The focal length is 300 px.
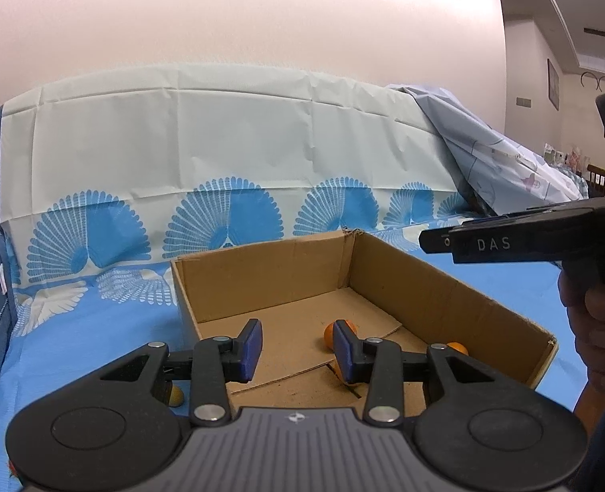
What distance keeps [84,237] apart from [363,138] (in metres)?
0.717

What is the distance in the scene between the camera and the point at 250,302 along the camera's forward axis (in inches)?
16.31

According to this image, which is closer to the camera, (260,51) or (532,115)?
(260,51)

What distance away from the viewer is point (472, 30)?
3.820ft

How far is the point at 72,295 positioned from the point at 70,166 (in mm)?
245

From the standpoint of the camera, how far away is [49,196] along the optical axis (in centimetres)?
40.2

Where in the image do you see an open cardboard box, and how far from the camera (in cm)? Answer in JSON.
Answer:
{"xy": [267, 275], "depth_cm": 41.2}

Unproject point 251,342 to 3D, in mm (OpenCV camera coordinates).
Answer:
(-20, 38, 112)

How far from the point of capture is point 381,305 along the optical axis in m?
0.435

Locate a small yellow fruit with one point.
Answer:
(175, 394)

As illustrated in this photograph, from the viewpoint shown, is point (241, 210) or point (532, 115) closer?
point (241, 210)

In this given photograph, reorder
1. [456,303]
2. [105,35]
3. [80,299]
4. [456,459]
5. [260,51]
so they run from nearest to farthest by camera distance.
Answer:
[456,459], [456,303], [80,299], [105,35], [260,51]

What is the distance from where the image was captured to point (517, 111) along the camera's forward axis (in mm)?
2210

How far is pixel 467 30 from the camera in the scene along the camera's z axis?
1.138 metres

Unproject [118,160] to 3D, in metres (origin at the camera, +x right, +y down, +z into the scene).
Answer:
(-0.350, -0.167, 0.475)

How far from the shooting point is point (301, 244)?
42.1 centimetres

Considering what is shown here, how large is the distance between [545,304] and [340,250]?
0.487m

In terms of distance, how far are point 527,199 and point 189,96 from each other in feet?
3.365

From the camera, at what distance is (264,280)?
0.412m
